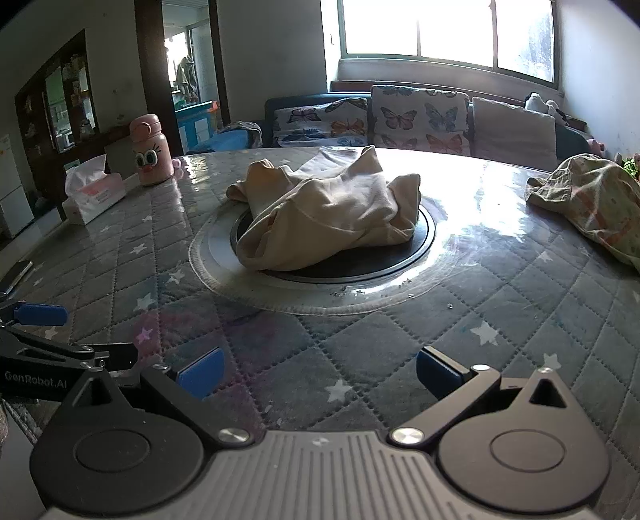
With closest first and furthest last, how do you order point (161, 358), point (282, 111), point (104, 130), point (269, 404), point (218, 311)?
point (269, 404), point (161, 358), point (218, 311), point (282, 111), point (104, 130)

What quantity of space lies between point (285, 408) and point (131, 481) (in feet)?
0.453

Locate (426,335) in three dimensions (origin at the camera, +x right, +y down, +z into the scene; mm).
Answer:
(77, 41, 202)

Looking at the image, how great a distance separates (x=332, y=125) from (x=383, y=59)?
3.453 feet

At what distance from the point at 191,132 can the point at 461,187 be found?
11.027 feet

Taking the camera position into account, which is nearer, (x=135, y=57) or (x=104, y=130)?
(x=135, y=57)

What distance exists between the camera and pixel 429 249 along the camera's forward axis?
0.289 m

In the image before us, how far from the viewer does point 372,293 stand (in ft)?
0.799

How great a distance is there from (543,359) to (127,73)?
3155 mm

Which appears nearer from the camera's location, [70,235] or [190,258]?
[190,258]

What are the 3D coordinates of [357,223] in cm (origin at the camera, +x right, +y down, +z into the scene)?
(3.7, -5.3, 28.7)

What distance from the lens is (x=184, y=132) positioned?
2783 millimetres

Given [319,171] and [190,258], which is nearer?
[190,258]

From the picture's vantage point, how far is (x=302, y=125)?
1.663 m

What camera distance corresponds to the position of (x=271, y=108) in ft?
5.795

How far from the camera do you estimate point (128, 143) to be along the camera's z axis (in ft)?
7.279

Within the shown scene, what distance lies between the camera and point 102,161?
46.2 cm

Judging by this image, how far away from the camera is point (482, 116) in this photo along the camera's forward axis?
1.396 meters

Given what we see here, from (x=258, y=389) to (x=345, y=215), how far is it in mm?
180

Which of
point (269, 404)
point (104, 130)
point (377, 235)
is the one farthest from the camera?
point (104, 130)

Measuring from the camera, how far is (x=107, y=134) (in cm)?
201.4

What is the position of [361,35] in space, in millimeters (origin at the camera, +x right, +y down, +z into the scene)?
(370, -2124, 1947)

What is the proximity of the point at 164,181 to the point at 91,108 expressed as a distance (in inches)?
122.17
